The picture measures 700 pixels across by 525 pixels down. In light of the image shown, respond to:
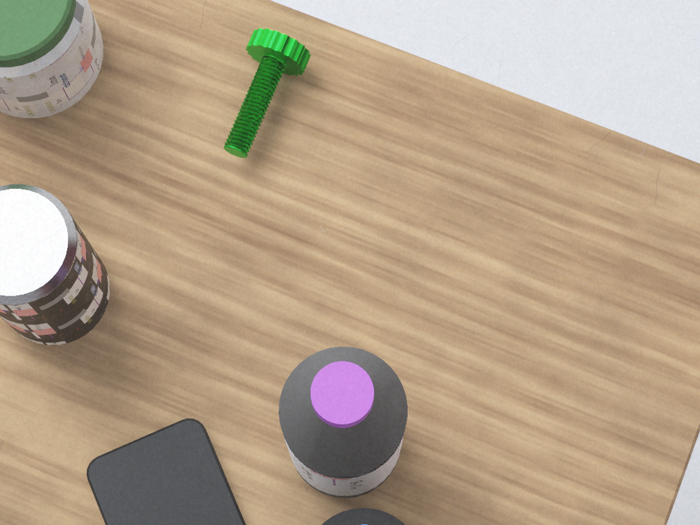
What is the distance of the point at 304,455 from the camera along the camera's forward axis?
0.777 meters

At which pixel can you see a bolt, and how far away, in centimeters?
(264, 84), 93.9 centimeters

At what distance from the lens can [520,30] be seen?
1.784 metres

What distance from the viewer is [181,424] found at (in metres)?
0.907

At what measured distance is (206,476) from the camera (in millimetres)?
900

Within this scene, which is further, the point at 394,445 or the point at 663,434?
the point at 663,434

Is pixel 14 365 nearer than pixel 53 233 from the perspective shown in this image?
No

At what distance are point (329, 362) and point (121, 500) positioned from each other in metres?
0.196

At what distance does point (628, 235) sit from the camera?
3.090ft

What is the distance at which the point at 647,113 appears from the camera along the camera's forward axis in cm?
175.9

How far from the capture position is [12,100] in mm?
924

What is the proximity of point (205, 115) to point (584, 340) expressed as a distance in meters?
0.270

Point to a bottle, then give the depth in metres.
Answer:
(343, 421), 0.729 metres

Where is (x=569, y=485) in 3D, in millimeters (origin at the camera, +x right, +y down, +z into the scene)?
(128, 130, 906)

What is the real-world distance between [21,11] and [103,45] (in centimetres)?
9.6

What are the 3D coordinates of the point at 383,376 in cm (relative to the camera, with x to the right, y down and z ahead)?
(1.7, 5.7, 77.6)

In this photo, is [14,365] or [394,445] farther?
[14,365]

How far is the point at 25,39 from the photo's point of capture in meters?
0.871

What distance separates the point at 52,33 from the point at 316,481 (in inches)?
11.43
